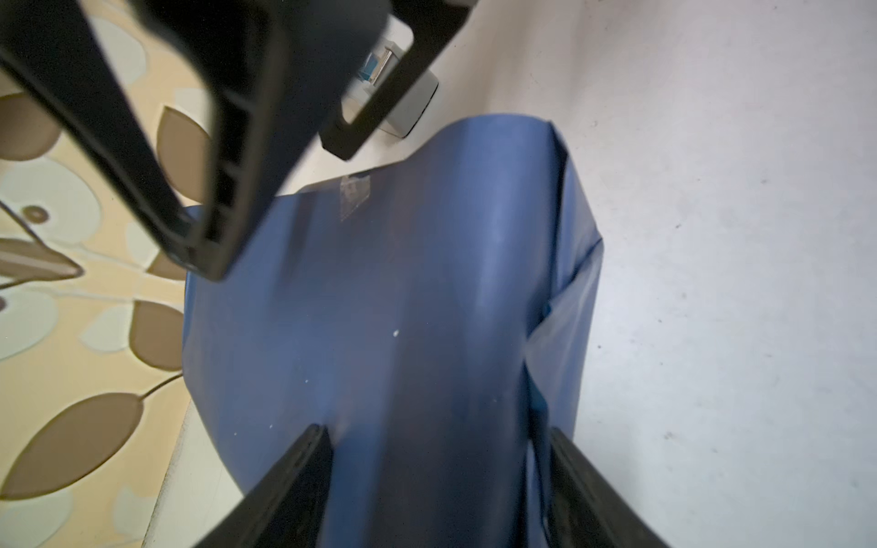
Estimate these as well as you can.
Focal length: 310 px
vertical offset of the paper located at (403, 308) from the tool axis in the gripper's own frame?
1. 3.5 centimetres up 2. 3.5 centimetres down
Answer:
1. 3.5 centimetres up
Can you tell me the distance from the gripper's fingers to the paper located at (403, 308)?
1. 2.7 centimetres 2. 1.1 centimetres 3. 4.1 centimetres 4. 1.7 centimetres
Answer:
3. 4.1 centimetres
